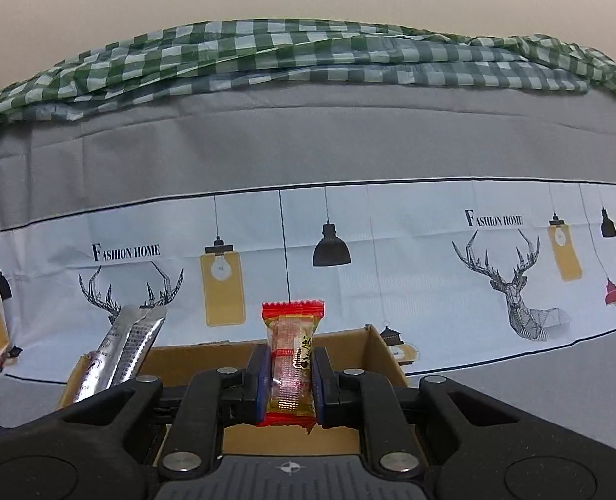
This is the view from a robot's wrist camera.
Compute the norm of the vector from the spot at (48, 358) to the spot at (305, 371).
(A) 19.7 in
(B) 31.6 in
A

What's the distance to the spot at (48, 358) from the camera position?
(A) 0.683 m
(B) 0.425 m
B

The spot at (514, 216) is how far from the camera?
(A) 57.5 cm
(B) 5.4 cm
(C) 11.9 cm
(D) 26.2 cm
A

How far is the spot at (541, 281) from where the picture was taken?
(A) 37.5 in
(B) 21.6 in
B

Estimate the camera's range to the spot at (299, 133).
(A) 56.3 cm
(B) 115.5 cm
A

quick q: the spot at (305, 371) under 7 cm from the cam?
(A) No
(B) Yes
A

